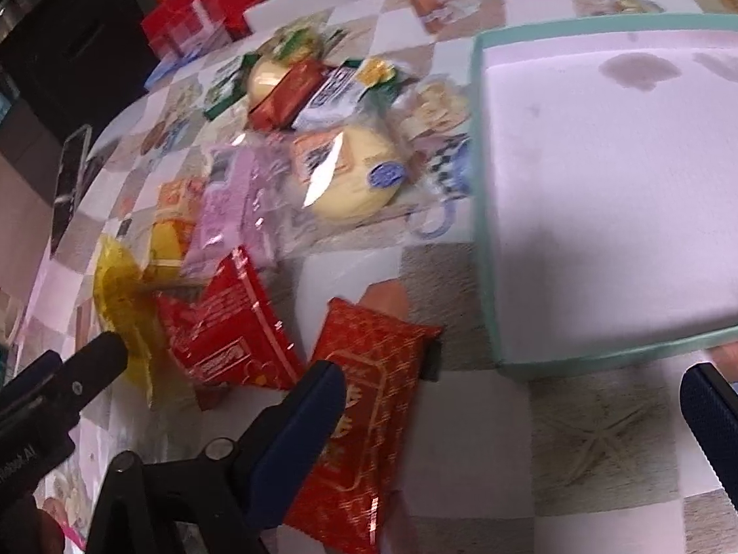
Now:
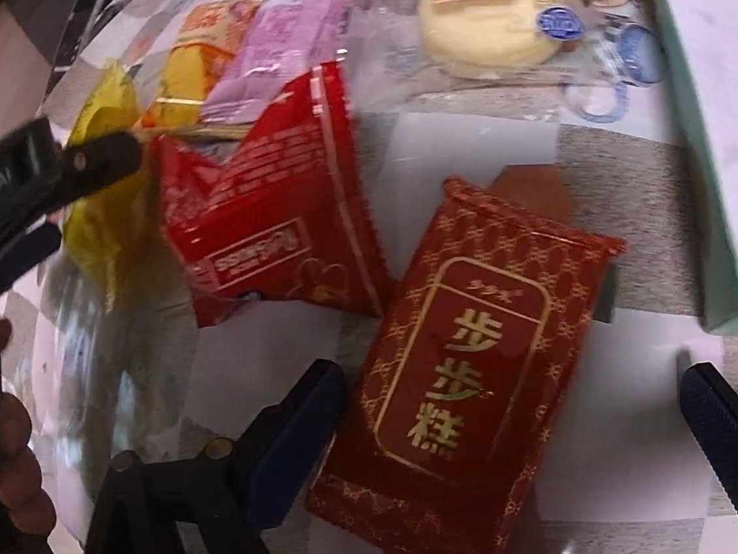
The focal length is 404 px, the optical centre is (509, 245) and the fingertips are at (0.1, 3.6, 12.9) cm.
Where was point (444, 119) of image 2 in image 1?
[331, 256]
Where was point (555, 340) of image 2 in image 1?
[388, 398]
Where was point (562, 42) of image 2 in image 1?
[394, 187]
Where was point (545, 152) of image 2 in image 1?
[393, 269]
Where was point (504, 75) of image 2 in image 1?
[362, 218]
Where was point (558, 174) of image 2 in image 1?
[401, 284]
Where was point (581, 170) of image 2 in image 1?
[416, 278]
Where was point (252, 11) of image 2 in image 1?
[202, 188]
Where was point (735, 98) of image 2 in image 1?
[546, 184]
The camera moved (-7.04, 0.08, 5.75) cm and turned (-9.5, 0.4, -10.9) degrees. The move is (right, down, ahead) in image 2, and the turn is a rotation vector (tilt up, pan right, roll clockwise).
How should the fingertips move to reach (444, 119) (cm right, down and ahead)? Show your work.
In image 1: (331, 256)
Lens distortion: too large to triangulate
Depth by eye: about 14.3 cm
Right of the camera: about -2.4 cm
Down from the camera: about -4.6 cm
Offset = (right, down, depth) - fingertips = (-2.4, -4.6, 14.3) - (0.1, 3.6, 12.9) = (-2.5, -8.2, 1.4) cm
Would the fingertips close on that exact spot? no
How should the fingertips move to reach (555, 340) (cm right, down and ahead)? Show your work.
In image 1: (388, 398)
Lens distortion: too large to triangulate
Depth by eye: about 10.4 cm
Right of the camera = (x - centre x) * depth / focal length = (555 - 509) * 10.4 / 404 = 1.2 cm
Down from the camera = (y - centre y) * depth / focal length = (340 - 245) * 10.4 / 404 = 2.4 cm
Offset = (right, down, depth) - fingertips = (1.2, 2.4, 10.4) - (0.1, 3.6, 12.9) = (1.1, -1.2, -2.5) cm
Would the fingertips close on that exact spot? maybe
